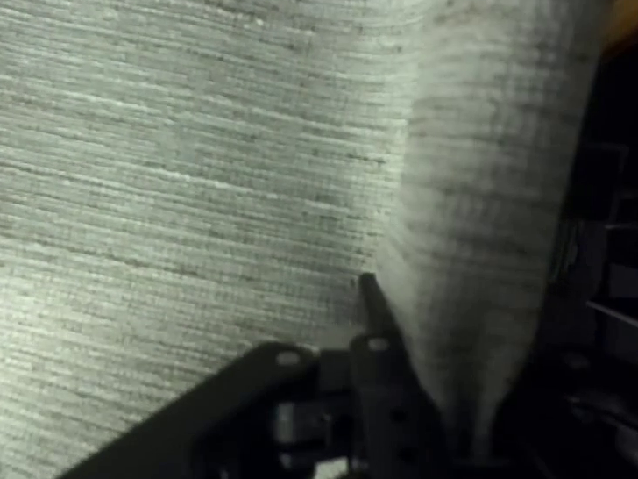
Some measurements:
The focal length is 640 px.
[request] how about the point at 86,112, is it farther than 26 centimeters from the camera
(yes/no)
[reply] No.
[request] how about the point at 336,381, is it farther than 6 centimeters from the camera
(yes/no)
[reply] Yes.
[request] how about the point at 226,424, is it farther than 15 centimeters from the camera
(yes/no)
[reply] No.
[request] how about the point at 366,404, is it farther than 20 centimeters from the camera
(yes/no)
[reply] No.
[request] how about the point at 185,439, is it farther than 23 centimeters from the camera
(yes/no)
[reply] No.
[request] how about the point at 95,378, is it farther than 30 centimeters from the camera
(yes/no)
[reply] No.
